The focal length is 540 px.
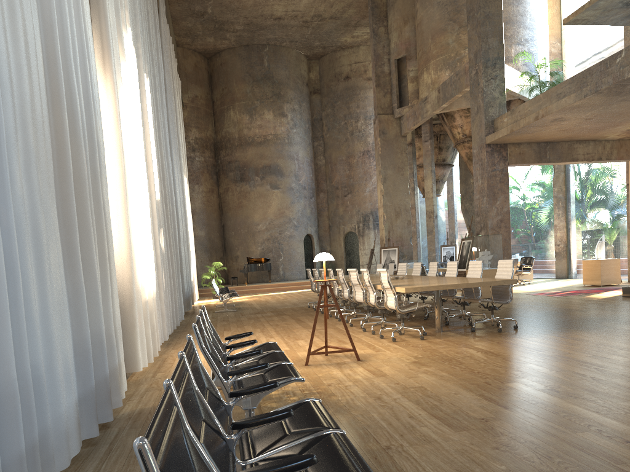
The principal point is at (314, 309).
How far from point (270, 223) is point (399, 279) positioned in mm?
17114

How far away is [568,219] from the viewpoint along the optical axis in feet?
108

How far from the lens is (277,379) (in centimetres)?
371

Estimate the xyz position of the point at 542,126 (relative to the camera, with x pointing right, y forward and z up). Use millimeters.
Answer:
(5098, 12124, 4088)

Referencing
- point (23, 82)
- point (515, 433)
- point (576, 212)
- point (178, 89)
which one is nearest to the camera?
point (23, 82)

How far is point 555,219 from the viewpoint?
748 inches

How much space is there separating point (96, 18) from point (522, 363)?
5.77 meters

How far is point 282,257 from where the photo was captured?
86.6ft

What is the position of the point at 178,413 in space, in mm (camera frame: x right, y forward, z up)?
(-416, 1643, -319)

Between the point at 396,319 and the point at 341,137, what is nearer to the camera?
the point at 396,319

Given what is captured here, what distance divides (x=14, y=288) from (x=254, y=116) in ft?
82.1

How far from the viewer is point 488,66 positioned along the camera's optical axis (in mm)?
13519

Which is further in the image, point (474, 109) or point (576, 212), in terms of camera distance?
point (576, 212)

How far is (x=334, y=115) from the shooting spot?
27379 millimetres

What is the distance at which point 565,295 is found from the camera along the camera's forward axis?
12471 millimetres

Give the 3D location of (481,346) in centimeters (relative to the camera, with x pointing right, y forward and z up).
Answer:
(205, 666, -47)

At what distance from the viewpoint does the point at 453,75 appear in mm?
15694

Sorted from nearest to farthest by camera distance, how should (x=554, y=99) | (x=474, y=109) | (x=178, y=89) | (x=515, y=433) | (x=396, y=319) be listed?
(x=515, y=433) < (x=396, y=319) < (x=554, y=99) < (x=474, y=109) < (x=178, y=89)

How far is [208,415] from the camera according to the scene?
89.3 inches

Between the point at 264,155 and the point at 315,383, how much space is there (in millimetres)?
22295

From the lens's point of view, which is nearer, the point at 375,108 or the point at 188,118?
the point at 375,108

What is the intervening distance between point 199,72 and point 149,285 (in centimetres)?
2223

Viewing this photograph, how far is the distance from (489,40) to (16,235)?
1391 centimetres
